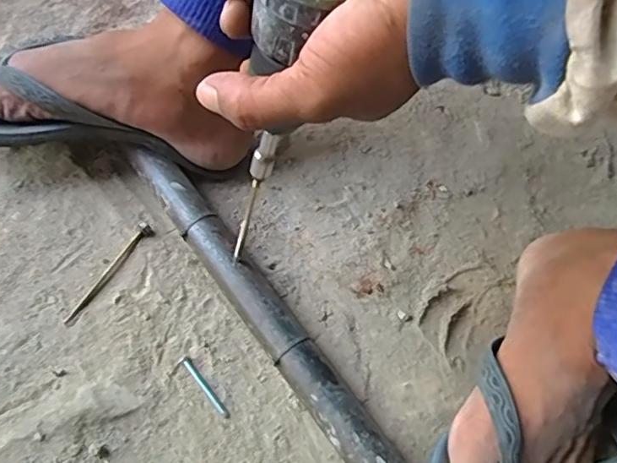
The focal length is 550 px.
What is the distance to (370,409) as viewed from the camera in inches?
15.13

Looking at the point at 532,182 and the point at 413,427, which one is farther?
the point at 532,182

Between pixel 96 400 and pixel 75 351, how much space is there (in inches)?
1.69

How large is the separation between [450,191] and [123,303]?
285 mm

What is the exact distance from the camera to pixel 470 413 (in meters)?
0.347

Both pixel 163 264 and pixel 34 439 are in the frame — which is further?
pixel 163 264

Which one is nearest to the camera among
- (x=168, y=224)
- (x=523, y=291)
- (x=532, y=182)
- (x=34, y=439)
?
(x=34, y=439)

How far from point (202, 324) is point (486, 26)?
0.284m

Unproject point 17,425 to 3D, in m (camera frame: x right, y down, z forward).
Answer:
(-0.190, 0.126, 0.350)

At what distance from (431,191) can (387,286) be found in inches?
4.09

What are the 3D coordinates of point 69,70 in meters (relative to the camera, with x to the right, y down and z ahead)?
(-0.169, -0.114, 0.382)

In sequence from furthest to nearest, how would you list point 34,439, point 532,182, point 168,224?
point 532,182, point 168,224, point 34,439

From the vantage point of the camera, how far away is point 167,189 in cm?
42.0

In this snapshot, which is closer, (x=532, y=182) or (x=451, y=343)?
(x=451, y=343)

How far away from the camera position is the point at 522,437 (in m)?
0.327

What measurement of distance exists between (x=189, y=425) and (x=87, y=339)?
9.6cm

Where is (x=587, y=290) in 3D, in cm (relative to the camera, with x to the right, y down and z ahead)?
(16.7, 3.5, 34.1)

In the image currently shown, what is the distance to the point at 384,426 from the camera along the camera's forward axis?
379mm

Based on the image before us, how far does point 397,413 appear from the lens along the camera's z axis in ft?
1.251

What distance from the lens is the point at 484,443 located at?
329 millimetres

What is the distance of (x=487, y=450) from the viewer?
0.326 metres

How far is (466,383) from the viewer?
39.8cm

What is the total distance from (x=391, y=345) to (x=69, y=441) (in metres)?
0.227
